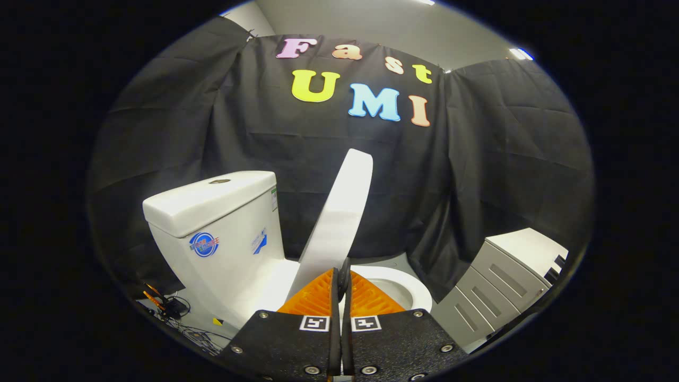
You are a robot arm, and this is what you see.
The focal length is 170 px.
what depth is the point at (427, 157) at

roughly 1133 millimeters

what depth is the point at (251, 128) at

roughly 860 millimeters

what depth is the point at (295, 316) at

roughly 66 millimeters

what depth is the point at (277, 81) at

roughly 838 millimeters

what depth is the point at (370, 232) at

roughly 1140 millimeters

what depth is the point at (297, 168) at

roughly 975 millimeters

